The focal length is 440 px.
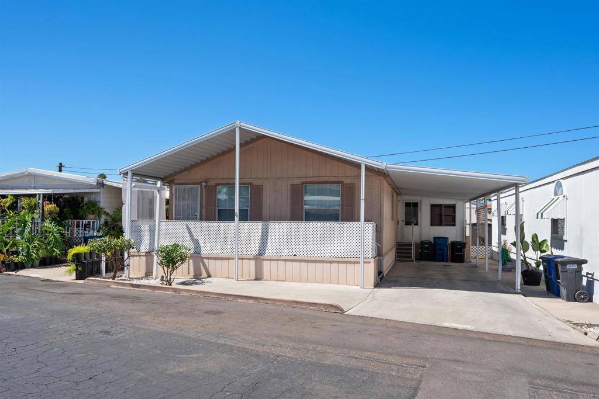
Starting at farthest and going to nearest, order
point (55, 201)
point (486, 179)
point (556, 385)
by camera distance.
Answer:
point (55, 201) → point (486, 179) → point (556, 385)

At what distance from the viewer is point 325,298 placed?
9594mm

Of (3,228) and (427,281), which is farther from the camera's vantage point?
(3,228)

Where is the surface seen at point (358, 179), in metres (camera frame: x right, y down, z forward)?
(1.78, -0.60, 13.21)

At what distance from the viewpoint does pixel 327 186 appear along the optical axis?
44.5 feet

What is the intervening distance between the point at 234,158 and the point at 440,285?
24.5 ft

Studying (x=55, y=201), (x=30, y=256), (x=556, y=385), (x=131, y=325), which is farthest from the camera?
(x=55, y=201)

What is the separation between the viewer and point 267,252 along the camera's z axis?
1219cm

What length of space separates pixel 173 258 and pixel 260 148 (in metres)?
4.74

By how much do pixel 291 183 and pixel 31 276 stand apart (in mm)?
8466

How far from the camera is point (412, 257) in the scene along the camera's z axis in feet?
64.3

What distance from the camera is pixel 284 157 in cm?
1389

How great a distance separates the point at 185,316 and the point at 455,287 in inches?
292

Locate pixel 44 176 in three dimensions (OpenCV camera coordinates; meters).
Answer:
(-10.52, -0.96, 18.14)

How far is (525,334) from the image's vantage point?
7.12 metres

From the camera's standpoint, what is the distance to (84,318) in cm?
759

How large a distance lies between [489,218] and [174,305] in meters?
27.9

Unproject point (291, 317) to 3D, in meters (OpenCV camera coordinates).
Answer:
(-0.14, 2.17, 8.08)

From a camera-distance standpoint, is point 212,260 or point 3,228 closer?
point 212,260

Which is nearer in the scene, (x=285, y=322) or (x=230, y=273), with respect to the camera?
(x=285, y=322)

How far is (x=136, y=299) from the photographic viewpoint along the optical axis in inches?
376

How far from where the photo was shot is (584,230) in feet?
35.2

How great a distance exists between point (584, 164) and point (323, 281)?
7129mm
